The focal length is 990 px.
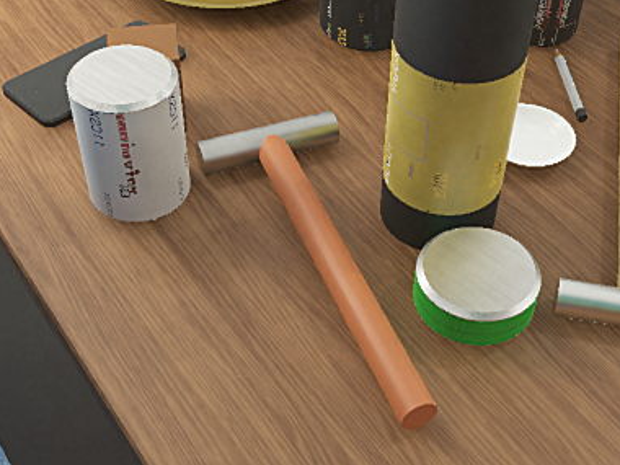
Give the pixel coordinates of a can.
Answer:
[131,131]

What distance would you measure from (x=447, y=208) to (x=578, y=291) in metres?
0.106

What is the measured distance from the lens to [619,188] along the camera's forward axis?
0.748 metres

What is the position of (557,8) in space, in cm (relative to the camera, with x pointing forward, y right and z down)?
(86.1, 21.9, -19.8)

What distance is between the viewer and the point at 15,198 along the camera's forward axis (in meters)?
0.755

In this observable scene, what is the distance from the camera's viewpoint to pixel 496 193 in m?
0.700

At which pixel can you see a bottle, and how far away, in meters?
(460, 35), 0.581 meters

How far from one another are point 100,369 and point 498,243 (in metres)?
0.277

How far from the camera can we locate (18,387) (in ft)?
4.818

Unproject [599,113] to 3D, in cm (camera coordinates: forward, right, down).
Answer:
(83.2, 24.8, -10.2)

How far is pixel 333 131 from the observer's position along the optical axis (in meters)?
0.782

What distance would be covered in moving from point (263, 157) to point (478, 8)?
246 millimetres

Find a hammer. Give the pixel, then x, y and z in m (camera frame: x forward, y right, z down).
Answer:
(327, 248), at (0.687, 0.012, 0.011)

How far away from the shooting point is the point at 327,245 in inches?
27.10

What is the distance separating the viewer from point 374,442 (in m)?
0.608

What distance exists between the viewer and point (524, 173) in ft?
2.553

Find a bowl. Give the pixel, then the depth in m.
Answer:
[539, 137], 0.803 m

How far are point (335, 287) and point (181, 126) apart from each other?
161 mm
